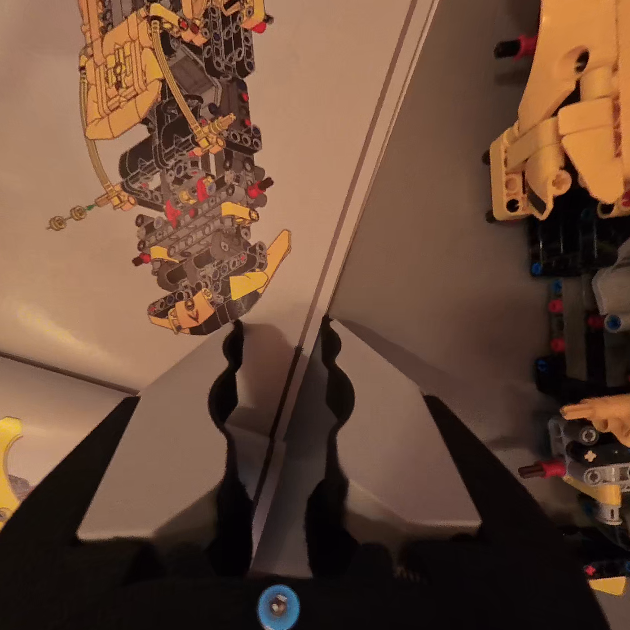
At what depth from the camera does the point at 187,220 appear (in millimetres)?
152

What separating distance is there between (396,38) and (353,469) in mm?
171

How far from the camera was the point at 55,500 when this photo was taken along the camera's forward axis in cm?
6.0

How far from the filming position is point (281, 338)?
0.154 m

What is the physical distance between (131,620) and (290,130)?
0.536ft

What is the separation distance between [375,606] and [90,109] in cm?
18.7

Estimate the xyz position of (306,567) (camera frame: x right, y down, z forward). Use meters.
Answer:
(-0.005, 0.116, 0.152)

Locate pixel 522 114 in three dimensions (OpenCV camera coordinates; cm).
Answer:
(6.9, -6.6, 13.8)

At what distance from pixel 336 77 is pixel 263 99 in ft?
0.101

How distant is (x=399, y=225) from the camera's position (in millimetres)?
163

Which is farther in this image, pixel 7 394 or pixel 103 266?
pixel 103 266

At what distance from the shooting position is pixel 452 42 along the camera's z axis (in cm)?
16.7

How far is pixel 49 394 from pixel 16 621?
10.5 cm

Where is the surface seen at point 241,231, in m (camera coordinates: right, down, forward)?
(-0.031, -0.033, 0.153)

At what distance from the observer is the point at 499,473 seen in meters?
0.074

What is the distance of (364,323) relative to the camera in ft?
0.525

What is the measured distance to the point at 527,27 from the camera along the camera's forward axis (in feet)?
0.558

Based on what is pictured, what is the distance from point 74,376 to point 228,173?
0.106 metres

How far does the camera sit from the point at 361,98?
0.531 ft
